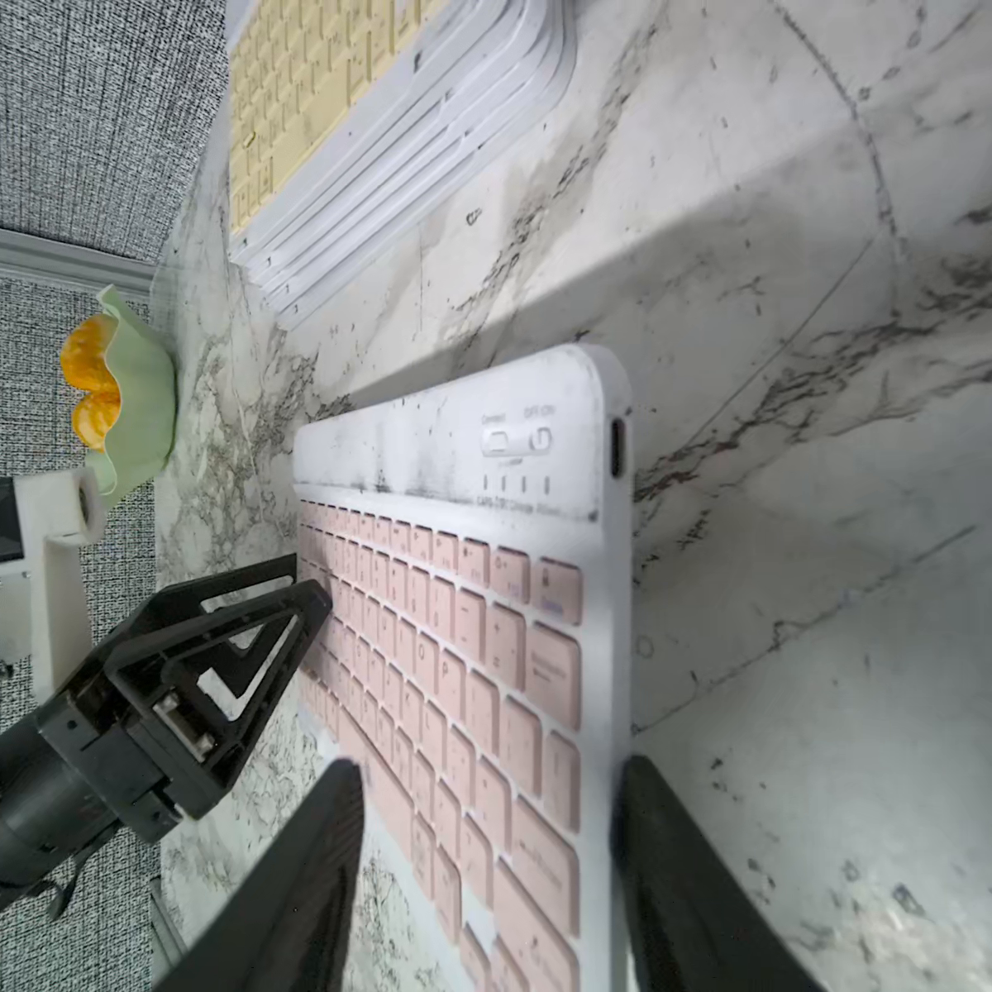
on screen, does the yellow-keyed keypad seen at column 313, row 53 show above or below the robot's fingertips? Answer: above
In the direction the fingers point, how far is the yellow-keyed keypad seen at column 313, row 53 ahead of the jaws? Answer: roughly 22.0 cm
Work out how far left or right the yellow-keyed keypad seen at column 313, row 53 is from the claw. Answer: left: 7.6 cm
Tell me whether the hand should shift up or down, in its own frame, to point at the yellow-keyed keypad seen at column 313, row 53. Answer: up
